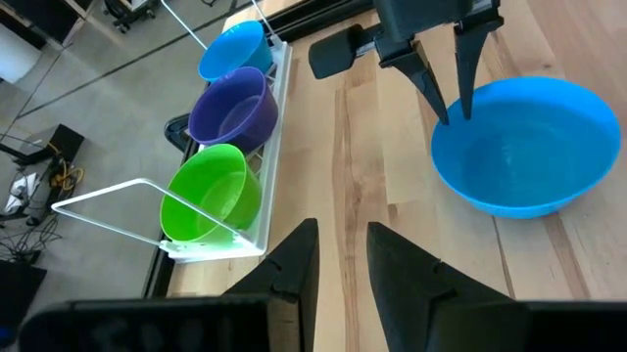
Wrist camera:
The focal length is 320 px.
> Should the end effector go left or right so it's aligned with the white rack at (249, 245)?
Left.
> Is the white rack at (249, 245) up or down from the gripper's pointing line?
Down.
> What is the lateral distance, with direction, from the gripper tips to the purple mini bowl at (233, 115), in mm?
Left 128 mm.
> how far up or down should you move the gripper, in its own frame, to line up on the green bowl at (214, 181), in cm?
Down 8.5 cm.
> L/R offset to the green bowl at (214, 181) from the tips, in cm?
Left 14.1 cm.
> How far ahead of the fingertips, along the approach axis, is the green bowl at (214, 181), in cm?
About 28.1 cm.
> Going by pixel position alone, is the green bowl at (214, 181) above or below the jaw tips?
Above.
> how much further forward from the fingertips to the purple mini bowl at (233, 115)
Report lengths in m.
About 0.353 m.
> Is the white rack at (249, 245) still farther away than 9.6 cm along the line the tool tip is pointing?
Yes.
